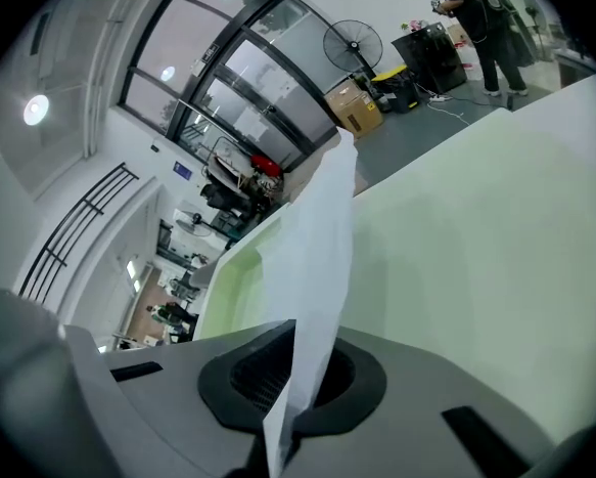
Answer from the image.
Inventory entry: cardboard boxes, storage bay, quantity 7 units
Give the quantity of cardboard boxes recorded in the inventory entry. 7 units
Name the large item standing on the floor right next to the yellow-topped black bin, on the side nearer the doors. A cardboard box
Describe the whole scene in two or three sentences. A tilted wide-angle view shows a gripper close up, with a thin white sheet of paper in front of it and a pale green surface beyond. In the background is a bright indoor workspace with dark-framed glass doors, fans, boxes and equipment. A person in dark clothes stands at the top right, and there is more activity further back on the left.
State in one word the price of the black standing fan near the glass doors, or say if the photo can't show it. Unknown
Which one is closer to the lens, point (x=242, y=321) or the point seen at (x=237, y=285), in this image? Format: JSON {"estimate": "point (x=242, y=321)"}
